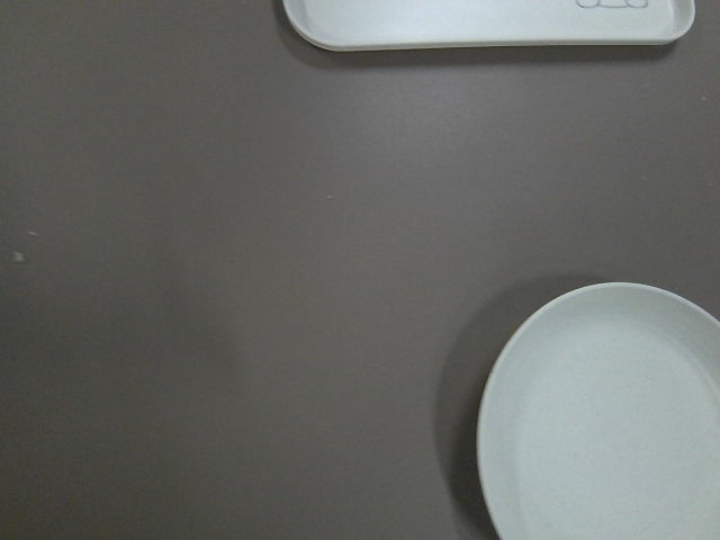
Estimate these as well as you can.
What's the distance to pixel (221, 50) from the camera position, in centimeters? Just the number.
33
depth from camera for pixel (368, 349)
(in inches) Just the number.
12
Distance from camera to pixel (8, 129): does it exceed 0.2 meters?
yes
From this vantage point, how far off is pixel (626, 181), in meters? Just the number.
0.36
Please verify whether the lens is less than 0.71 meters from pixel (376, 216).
yes
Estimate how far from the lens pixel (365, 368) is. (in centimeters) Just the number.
31
